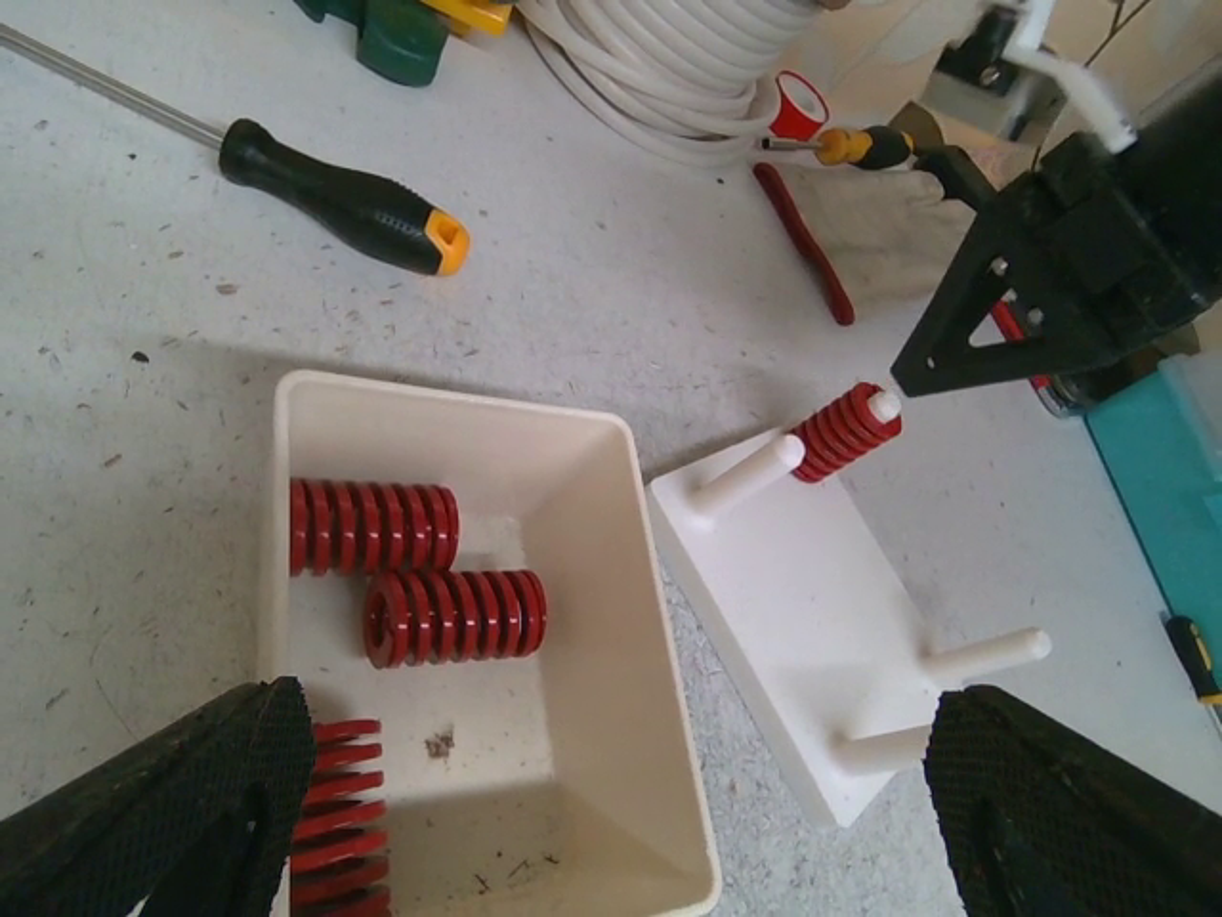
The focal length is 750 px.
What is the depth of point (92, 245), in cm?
25.0
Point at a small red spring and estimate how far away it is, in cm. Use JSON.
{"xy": [426, 616], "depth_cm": 22.1}
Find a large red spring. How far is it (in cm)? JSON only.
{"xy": [860, 421], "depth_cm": 33.5}
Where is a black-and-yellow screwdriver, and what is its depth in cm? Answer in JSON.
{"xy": [371, 211], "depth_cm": 28.9}
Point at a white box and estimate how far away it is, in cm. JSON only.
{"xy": [566, 807], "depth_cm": 24.7}
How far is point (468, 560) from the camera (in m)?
0.27
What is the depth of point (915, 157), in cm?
68.3
